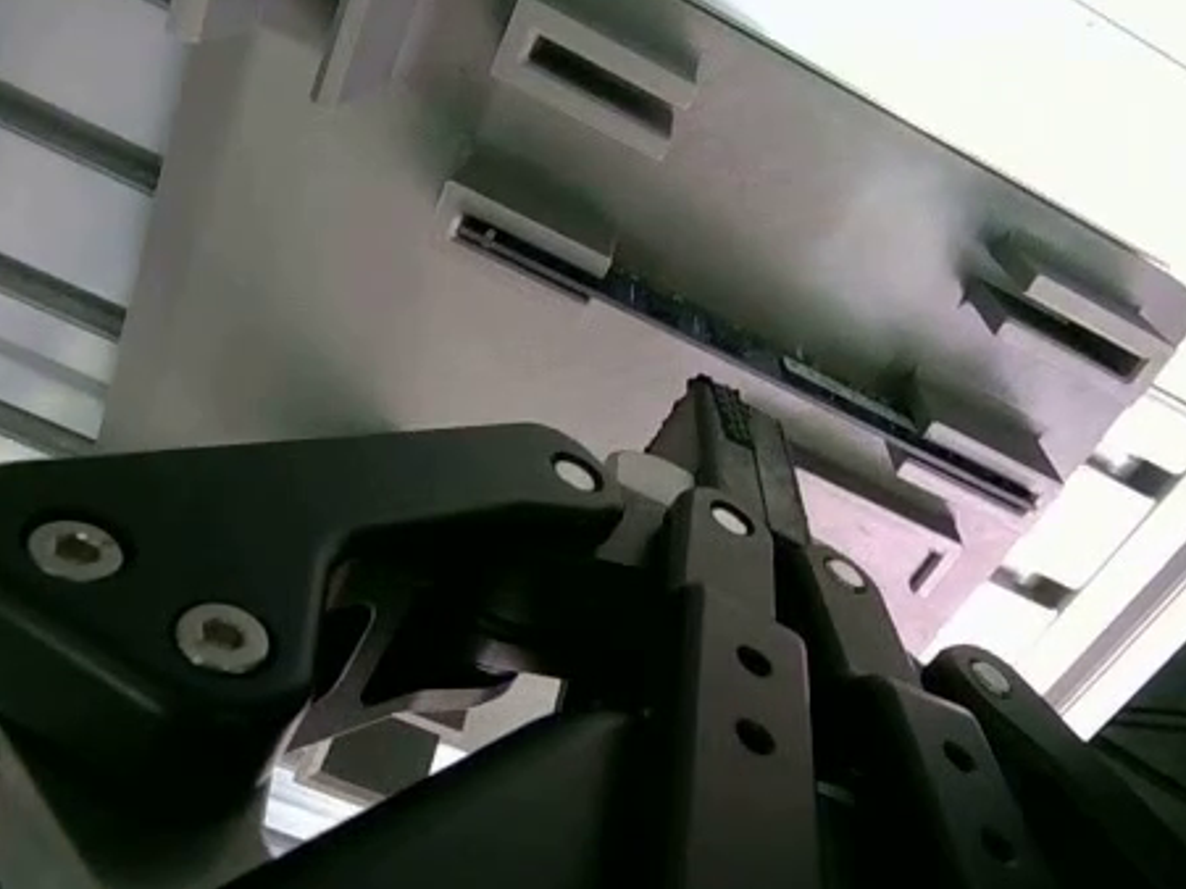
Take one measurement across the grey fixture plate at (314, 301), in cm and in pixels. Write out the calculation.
True span ≈ 21.0 cm
Edge pixels: (172, 138), (1146, 383)
Apparent span = √((1146 − 172)² + (383 − 138)²) = 1004 px
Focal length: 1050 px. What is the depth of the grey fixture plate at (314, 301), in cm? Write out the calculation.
Depth = focal length × true span ÷ apparent span = 1050 × 21.0 ÷ 1004 = 22.0 cm
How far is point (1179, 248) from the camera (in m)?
0.225
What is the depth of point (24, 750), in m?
0.073
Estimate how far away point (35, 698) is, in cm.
7.1
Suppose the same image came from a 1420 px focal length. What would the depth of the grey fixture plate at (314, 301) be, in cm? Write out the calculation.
Depth = focal length × true span ÷ apparent span = 1420 × 21.0 ÷ 1004 = 29.7 cm
